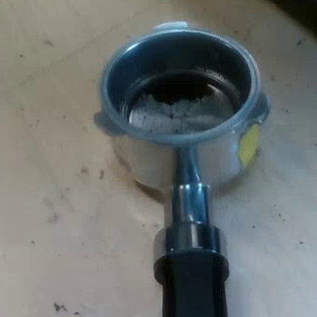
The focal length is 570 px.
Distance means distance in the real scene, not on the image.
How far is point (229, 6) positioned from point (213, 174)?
4.52 inches

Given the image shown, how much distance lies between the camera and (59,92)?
0.257 m

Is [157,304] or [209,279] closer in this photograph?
[209,279]

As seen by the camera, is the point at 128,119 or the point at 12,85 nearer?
the point at 128,119

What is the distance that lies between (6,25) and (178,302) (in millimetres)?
168

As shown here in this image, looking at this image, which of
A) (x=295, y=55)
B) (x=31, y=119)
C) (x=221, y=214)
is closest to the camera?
(x=221, y=214)

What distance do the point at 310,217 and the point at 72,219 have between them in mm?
93

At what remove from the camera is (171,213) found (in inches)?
8.19

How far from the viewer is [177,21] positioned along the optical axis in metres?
0.282

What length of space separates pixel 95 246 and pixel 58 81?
0.275 ft

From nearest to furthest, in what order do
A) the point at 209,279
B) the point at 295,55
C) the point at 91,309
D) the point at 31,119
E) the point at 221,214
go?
the point at 209,279
the point at 91,309
the point at 221,214
the point at 31,119
the point at 295,55

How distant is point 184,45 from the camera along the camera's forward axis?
22.8 centimetres

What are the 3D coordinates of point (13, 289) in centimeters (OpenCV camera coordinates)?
(-5.1, 4.7, 20.6)

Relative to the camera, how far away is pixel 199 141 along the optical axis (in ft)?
0.627

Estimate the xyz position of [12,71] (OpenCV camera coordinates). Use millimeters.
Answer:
(-65, -39, 263)

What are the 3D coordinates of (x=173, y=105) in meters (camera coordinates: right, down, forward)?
(0.006, -0.021, 0.232)

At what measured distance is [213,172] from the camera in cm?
20.8

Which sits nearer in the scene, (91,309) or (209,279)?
(209,279)

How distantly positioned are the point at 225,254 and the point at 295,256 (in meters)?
0.027

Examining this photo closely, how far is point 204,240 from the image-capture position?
18.8 centimetres

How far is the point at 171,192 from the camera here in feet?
0.683

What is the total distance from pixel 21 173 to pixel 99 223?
39 millimetres

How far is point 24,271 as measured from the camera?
21.0 centimetres
